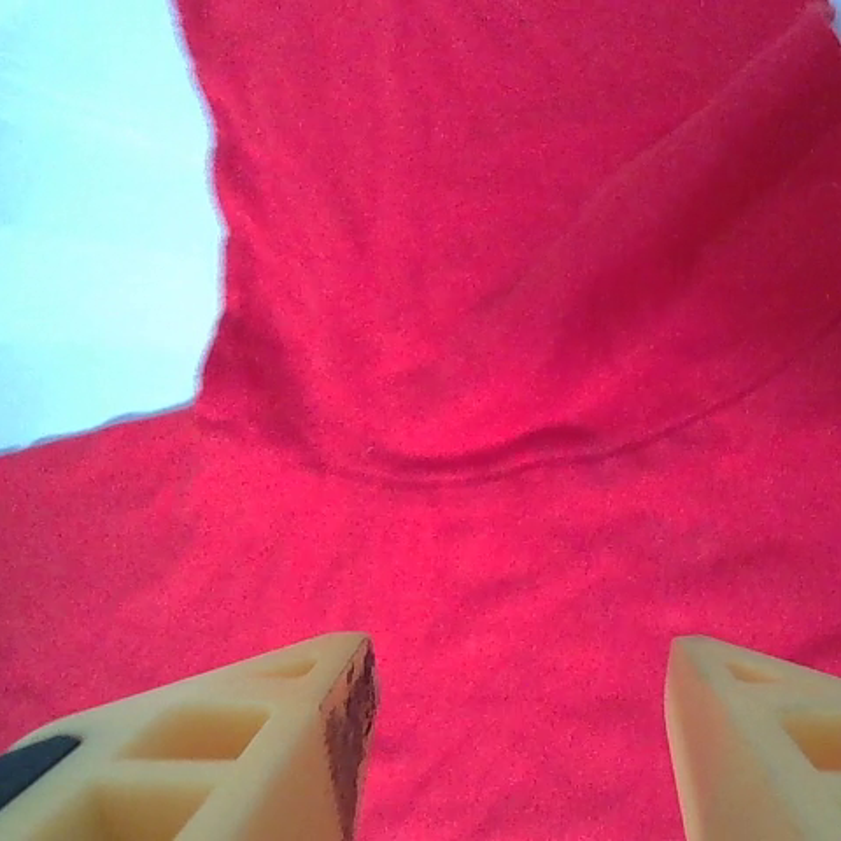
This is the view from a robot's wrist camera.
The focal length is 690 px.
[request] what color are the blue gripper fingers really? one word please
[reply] yellow
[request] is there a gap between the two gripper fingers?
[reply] yes, the two fingers are spread apart.
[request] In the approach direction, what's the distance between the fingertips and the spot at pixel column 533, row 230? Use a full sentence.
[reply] Depth-wise, along the approach, the spot at pixel column 533, row 230 lies in front of the fingers by 99 mm.
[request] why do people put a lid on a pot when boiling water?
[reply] the lid traps heat so the water boils faster.
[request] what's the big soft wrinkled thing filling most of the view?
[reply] a piece of red fabric
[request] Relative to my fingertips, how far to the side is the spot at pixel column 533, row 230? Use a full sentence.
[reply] Centering the tool tip on the spot at pixel column 533, row 230 calls for a sideways translation of 3 mm to the right.
